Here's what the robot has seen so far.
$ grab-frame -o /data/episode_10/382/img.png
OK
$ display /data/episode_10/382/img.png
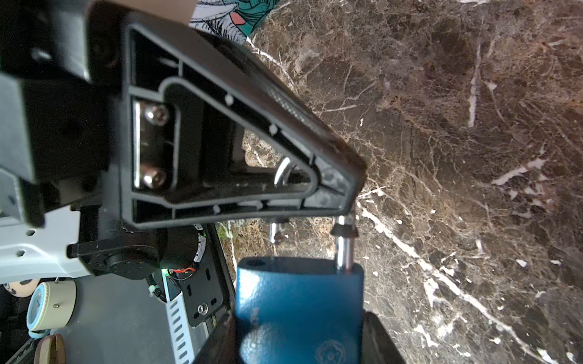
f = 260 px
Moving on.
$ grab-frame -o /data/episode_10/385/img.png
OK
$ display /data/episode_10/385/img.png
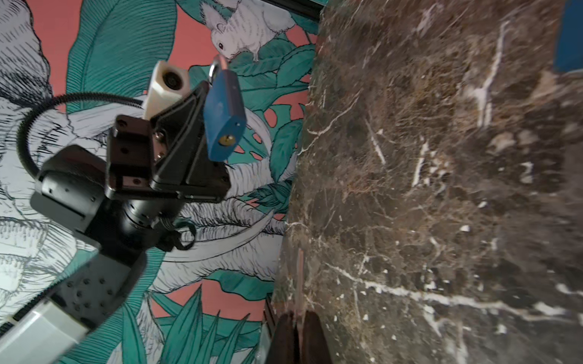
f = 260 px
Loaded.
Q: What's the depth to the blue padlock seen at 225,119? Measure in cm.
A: 15.6
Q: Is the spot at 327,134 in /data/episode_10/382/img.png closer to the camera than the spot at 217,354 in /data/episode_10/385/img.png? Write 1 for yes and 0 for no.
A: 1
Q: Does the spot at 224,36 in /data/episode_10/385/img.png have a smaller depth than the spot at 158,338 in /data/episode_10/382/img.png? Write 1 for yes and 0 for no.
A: 0
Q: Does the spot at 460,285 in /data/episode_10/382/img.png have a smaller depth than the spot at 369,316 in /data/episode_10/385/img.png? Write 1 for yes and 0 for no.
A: 1
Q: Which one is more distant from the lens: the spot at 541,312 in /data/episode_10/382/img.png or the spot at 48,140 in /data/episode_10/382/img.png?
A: spot at 541,312 in /data/episode_10/382/img.png
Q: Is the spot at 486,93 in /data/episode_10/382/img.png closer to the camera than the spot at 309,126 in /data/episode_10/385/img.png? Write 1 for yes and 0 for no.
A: 1
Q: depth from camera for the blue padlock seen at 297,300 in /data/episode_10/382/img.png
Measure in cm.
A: 8.3
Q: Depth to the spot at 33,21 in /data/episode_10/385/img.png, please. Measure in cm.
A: 54.0
